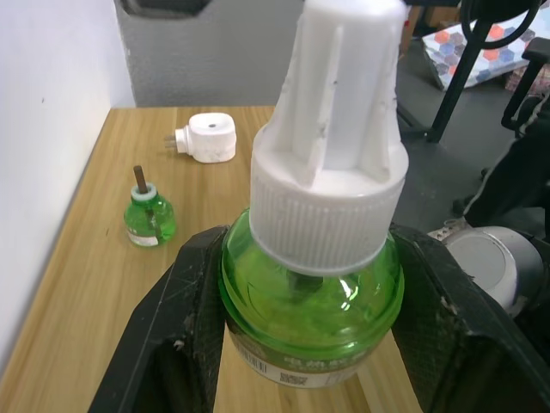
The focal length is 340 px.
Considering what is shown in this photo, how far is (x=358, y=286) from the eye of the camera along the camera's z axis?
0.067 m

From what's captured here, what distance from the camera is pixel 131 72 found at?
0.600m

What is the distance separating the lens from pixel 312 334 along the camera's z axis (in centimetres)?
6.7

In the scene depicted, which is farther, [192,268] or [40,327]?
[40,327]

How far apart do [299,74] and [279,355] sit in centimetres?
5.3

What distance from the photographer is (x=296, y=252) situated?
2.40 inches

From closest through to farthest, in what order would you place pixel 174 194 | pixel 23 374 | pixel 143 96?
pixel 23 374 → pixel 174 194 → pixel 143 96

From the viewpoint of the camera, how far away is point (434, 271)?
67 mm

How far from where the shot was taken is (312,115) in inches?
2.22

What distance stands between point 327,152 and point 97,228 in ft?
1.026

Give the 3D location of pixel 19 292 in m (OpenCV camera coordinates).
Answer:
(-0.197, 0.069, 0.261)

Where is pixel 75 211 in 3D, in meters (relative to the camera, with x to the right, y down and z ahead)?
(-0.195, 0.008, 0.332)

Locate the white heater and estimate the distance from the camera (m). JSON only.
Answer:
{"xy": [207, 138], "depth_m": 0.379}

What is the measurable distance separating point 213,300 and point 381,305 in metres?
0.034

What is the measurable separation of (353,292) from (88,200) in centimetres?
34.5

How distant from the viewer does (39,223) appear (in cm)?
29.4

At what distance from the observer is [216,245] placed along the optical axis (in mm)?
76

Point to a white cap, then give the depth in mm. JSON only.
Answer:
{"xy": [332, 145], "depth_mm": 57}

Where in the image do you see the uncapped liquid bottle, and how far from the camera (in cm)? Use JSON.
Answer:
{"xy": [149, 219], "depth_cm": 28.0}

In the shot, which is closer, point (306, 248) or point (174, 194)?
point (306, 248)
